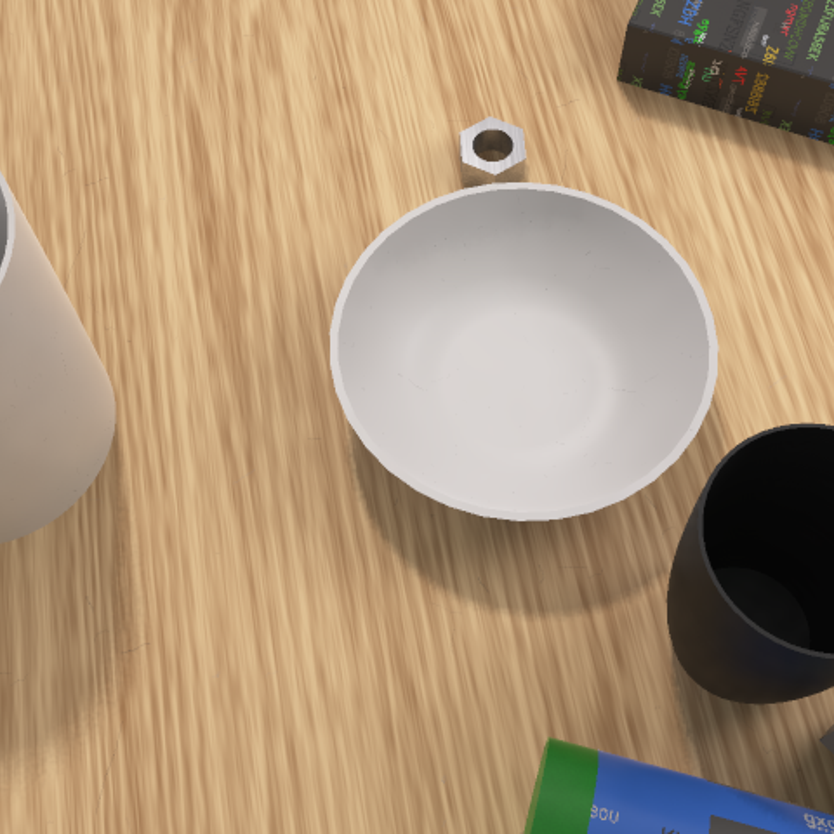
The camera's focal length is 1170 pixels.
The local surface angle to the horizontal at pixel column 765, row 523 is 82°.
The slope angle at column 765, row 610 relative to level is 0°.
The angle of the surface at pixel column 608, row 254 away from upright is 39°.
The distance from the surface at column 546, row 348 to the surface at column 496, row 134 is 98 millimetres.
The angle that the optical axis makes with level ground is 64°.
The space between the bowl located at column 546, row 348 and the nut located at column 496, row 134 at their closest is 27 millimetres.
